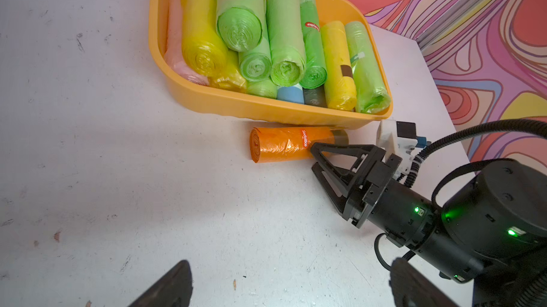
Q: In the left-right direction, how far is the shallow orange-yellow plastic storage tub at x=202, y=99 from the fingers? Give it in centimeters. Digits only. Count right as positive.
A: -9.2
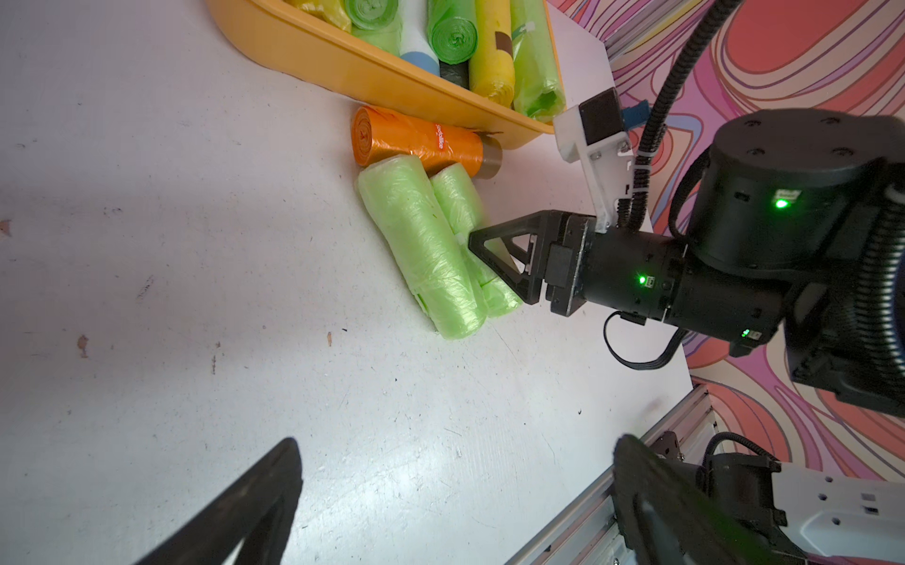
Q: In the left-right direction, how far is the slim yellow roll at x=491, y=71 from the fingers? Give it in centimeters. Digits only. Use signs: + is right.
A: 3.5
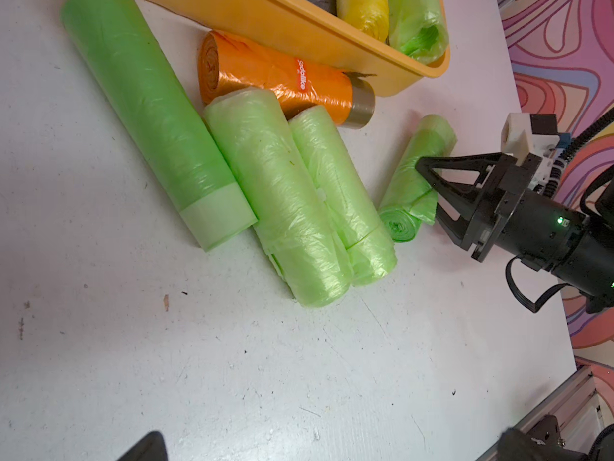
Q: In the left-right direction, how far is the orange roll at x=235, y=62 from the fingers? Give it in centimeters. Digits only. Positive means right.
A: -6.2
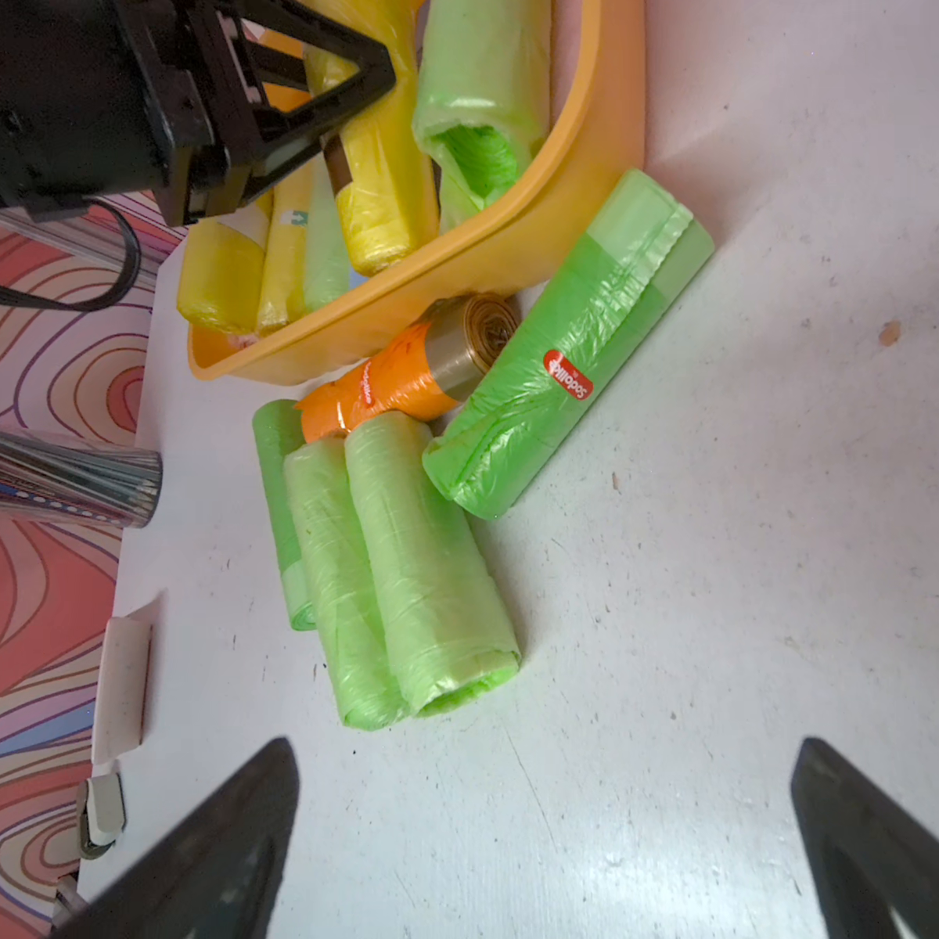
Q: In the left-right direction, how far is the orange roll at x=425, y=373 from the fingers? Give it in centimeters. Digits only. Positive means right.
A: -6.2
